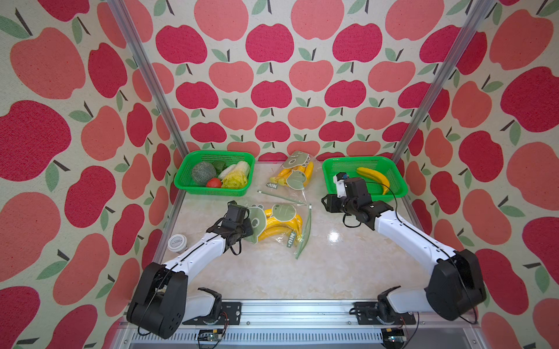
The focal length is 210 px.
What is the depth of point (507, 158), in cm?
63.1
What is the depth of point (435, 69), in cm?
88.0
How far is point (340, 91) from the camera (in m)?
0.965
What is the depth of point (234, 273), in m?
0.848
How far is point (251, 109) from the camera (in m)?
1.027
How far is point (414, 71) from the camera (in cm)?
89.0
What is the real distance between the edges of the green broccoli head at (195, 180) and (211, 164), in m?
0.114
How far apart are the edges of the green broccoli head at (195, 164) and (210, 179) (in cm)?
10.4
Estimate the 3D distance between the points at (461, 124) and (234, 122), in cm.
95.2
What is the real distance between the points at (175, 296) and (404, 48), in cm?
109.8
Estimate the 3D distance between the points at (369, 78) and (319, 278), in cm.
86.6
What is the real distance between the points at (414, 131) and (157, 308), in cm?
123.7
